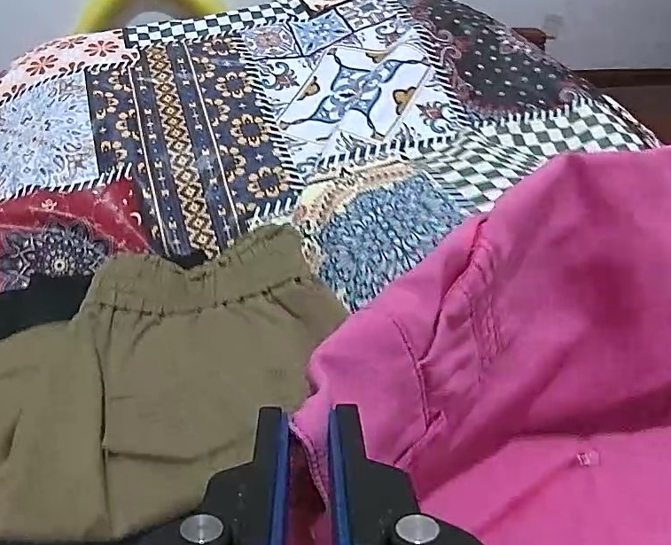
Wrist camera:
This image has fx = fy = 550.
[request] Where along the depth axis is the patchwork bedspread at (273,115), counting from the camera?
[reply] 56.2 centimetres.
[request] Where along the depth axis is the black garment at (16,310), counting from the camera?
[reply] 37.9 centimetres.
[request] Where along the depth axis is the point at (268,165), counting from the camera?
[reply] 53.0 centimetres.
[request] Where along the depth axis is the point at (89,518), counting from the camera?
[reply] 26.7 centimetres.
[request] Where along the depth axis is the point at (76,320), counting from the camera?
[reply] 36.0 centimetres.
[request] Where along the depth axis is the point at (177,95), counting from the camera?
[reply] 55.4 centimetres.
